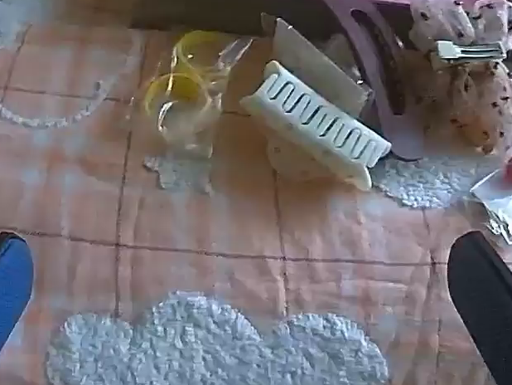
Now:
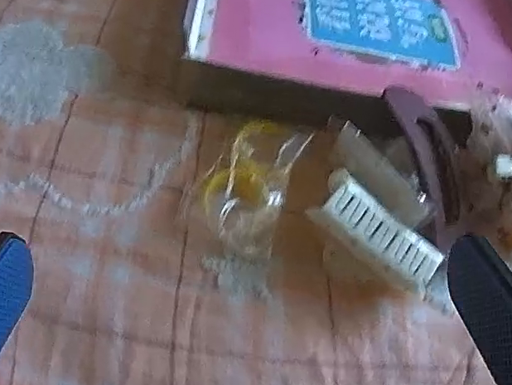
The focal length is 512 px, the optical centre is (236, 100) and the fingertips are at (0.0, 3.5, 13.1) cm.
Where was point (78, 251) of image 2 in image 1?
[28, 162]
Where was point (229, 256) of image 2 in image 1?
[171, 155]
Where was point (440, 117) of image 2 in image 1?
[378, 10]
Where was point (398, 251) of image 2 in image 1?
[339, 136]
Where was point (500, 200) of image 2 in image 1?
[449, 88]
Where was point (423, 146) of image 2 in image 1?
[361, 37]
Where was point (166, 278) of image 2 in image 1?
[110, 180]
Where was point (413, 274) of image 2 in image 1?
[357, 158]
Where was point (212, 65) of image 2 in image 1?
out of view
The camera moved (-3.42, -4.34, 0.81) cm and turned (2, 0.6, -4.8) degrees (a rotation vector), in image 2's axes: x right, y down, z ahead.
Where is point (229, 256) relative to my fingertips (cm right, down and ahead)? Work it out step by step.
Same point in image 1: (171, 155)
Lens distortion: small
Without the rotation = (171, 155) rotated by (-2, -0.6, 4.8) degrees = (160, 167)
Parallax in y = 167 - 256 = -89 px
Pixels from centre = 167 - 100 = 67 px
Depth = (focal length * move down - pixels from centre * move ahead) / parallax = (512 * (-4.34) - 67 * 0.81) / (-89) = (-2222.08 - 54.27) / (-89) = -2276.35 / (-89) = 25.6 cm
Right of the camera ≈ -0.3 cm
Down from the camera ≈ 8.0 cm
From the fingertips = (right, down, depth) - fingertips = (-0.3, 8.0, 25.6) - (0.0, 3.5, 13.1) = (-0.3, 4.5, 12.5) cm
Between the fingers? no
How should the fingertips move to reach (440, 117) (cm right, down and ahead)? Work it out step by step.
Same point in image 1: (378, 10)
Lens distortion: noticeable, but triangulation still works here
Without the rotation = (378, 10) rotated by (-2, -0.6, 4.8) degrees = (378, 40)
Parallax in y = 40 - 117 = -77 px
Pixels from centre = 40 - 100 = -60 px
Depth = (focal length * move down - pixels from centre * move ahead) / parallax = (512 * (-4.34) - (-60) * 0.81) / (-77) = (-2222.08 - (-48.6)) / (-77) = -2173.48 / (-77) = 28.2 cm
Right of the camera ≈ 11.9 cm
Down from the camera ≈ 1.0 cm
From the fingertips = (right, down, depth) - fingertips = (11.9, 1.0, 28.2) - (0.0, 3.5, 13.1) = (11.9, -2.5, 15.1) cm
Between the fingers? no
